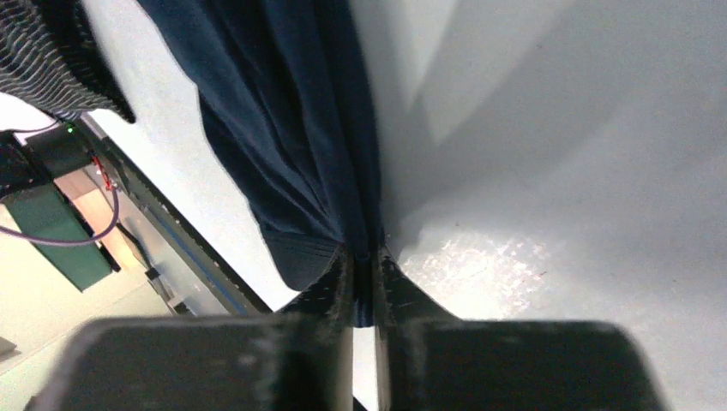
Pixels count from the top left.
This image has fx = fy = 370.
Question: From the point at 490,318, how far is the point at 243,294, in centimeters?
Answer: 32.4 centimeters

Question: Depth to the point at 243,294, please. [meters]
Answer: 0.403 meters

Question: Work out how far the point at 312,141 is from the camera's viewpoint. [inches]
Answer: 4.7 inches

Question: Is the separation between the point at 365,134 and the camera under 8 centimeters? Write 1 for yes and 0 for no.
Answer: 0

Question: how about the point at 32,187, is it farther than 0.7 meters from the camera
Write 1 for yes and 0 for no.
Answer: 0

